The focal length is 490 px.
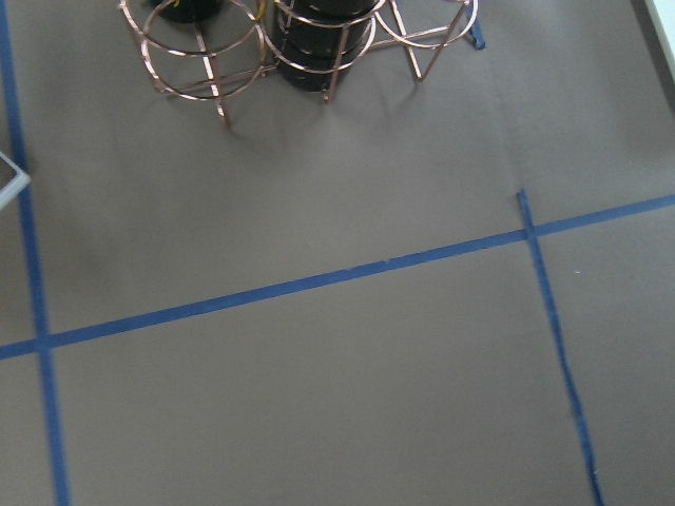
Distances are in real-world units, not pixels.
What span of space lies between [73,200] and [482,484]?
1.301ft

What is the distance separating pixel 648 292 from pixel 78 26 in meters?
0.55

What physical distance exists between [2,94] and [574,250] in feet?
1.63

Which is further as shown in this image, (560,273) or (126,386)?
(560,273)

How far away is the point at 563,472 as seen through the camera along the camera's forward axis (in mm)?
409

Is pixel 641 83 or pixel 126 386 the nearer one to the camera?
pixel 126 386

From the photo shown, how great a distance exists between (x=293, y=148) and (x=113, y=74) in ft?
0.52

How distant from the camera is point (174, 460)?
1.198ft

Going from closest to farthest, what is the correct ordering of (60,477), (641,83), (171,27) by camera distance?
1. (60,477)
2. (171,27)
3. (641,83)

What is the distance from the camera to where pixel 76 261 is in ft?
1.24

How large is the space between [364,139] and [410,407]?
229mm

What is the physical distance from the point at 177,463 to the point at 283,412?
8.5cm

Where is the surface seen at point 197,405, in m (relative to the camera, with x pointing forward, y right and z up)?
(0.374, -0.107, -0.114)

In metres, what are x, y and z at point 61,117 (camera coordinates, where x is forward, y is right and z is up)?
(0.391, -0.221, 0.111)

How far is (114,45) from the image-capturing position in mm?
406

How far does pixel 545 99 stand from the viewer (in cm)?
46.0

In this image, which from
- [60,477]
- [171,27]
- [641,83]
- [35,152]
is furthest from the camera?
[641,83]

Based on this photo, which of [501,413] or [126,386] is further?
[501,413]

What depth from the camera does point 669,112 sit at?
0.48m

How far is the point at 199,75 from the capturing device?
1.354 feet

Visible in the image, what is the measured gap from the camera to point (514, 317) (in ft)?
1.39

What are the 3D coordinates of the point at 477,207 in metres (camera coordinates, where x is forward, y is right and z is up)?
(0.433, 0.123, 0.043)

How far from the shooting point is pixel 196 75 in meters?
0.41
